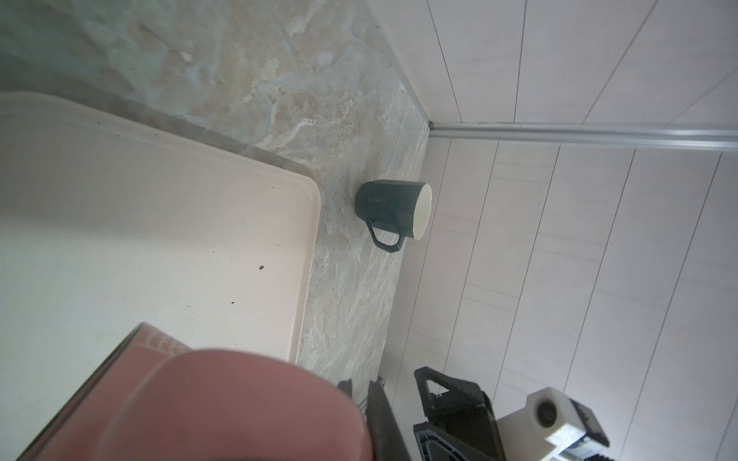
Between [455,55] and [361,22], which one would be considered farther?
[455,55]

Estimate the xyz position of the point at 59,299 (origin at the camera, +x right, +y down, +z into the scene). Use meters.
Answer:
(-0.187, 0.031, 0.161)

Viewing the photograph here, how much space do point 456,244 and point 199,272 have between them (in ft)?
2.151

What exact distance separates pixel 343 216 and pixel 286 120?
17.3cm

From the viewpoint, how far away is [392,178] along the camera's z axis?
554mm

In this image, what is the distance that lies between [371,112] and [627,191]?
0.597 meters

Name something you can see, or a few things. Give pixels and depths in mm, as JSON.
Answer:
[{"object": "dark green mug", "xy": [393, 206], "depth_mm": 396}]

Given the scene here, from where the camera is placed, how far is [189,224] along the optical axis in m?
0.219

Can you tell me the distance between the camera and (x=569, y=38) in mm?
372

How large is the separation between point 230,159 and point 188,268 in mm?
97

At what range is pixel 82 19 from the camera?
0.148 metres

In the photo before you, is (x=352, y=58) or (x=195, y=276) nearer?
(x=195, y=276)

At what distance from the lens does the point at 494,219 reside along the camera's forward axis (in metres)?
0.688

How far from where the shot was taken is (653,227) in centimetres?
54.9

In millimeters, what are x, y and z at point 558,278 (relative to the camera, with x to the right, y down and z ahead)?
(492, 75, 625)

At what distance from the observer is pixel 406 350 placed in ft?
2.617

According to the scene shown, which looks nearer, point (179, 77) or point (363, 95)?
point (179, 77)

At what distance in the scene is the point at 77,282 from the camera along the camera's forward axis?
16.7 cm
